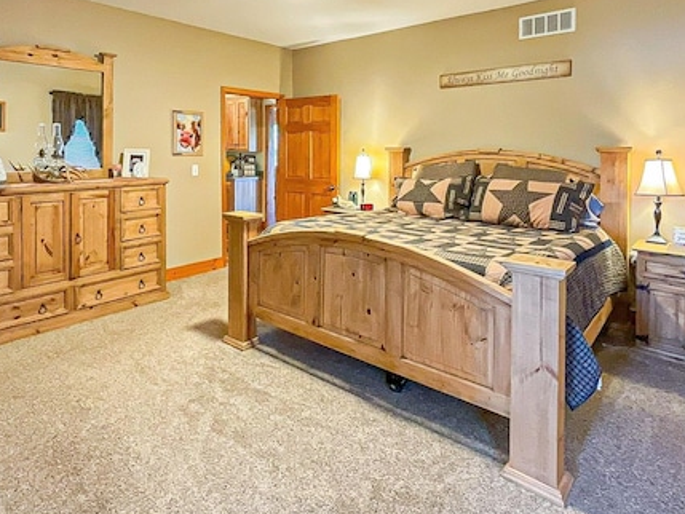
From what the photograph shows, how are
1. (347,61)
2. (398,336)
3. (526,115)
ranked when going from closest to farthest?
(398,336) < (526,115) < (347,61)

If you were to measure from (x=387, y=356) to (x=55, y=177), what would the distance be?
9.84 ft

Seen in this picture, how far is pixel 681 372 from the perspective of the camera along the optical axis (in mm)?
3108

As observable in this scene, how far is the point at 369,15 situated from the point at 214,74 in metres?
1.81

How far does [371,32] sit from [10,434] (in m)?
4.67

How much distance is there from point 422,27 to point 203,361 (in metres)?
3.77

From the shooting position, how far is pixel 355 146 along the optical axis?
18.0ft

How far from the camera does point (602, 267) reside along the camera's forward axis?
3171 mm

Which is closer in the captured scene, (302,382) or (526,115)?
(302,382)

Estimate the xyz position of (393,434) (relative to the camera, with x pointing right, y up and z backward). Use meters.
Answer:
(0.24, -0.83, -2.42)

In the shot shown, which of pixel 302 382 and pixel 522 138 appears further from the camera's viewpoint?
pixel 522 138

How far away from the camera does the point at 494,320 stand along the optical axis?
223 centimetres

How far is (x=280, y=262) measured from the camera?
3181 mm

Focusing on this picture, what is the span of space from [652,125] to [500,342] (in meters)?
2.53

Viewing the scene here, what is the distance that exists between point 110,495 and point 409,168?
152 inches

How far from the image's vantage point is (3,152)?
3646 millimetres

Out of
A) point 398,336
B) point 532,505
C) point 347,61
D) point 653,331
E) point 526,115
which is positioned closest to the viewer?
point 532,505

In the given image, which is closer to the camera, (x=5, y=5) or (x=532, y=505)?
(x=532, y=505)

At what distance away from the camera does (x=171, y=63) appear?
4.70 metres

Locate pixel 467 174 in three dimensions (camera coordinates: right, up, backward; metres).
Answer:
(1.05, 0.71, -4.18)

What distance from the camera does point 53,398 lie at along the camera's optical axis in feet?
8.77

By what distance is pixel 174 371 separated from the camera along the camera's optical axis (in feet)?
9.90

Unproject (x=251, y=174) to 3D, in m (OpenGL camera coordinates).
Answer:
(-1.38, 1.26, -7.27)
